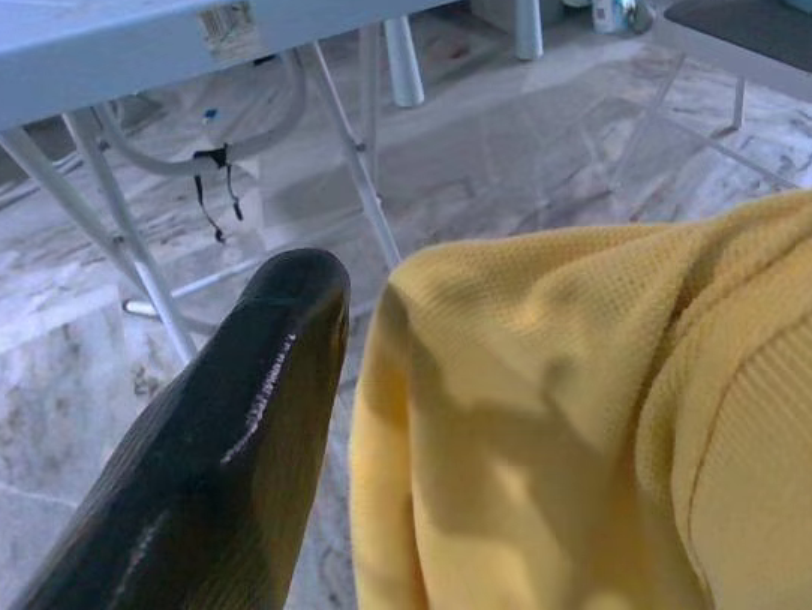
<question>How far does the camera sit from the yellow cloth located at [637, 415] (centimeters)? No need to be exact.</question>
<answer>approximately 8 cm</answer>
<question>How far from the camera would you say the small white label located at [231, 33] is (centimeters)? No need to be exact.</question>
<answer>approximately 37 cm</answer>
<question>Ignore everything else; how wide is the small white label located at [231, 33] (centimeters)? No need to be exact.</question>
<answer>approximately 3 cm</answer>
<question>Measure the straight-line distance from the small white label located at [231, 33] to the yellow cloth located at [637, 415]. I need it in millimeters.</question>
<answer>approximately 363 mm</answer>
